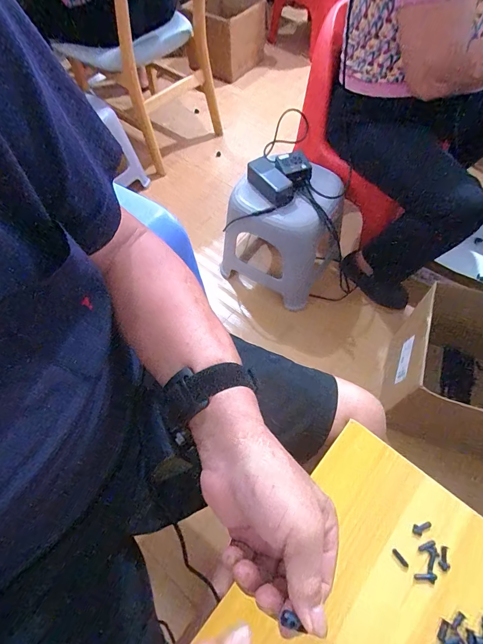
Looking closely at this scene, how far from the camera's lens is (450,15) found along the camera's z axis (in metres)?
0.626

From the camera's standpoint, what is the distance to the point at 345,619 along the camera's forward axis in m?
0.315

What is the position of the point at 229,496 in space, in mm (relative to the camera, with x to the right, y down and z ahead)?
(-8, 117, 233)

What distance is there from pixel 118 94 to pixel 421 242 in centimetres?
116.5

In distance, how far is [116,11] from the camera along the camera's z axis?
104.5cm

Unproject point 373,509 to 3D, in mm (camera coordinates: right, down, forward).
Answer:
(138, 195, 363)

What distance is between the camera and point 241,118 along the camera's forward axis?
1.837 m

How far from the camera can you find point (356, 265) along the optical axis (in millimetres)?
1130

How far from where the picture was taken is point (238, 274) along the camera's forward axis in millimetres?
1134

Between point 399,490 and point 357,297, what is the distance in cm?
81.1

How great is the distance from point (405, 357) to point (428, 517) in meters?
0.500

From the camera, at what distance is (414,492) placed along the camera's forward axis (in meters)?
0.367

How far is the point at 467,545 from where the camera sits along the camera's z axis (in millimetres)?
343

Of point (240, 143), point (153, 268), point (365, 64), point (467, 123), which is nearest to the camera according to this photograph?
point (153, 268)

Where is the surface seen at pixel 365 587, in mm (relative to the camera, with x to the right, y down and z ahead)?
(117, 251, 329)

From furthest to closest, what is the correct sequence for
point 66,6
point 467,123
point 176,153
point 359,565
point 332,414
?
1. point 176,153
2. point 66,6
3. point 467,123
4. point 332,414
5. point 359,565

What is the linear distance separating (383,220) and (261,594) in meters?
0.981

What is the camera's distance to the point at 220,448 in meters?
0.243

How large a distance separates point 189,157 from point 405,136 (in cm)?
98.9

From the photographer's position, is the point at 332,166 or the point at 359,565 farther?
the point at 332,166

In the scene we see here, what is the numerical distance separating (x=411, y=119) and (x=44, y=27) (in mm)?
1219

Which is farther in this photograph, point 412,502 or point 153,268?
point 412,502

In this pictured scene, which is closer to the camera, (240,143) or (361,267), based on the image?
(361,267)
